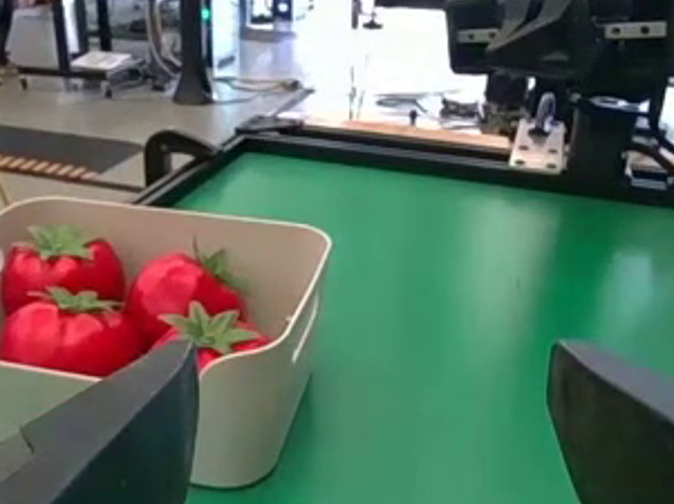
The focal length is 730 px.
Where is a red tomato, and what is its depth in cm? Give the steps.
Position in the image: (68, 260)
Edge pixels: (3, 273), (116, 257)
Size in pixels = sqrt((116 - 3)**2 + (273 - 257)**2) = 114 px
Real size ~ 6.1 cm
Depth = focal length * real size / size in pixels = 730 * 6.1 / 114 = 39.1 cm
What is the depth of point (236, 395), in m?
0.31
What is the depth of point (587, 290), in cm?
52.5
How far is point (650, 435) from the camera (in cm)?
8.3
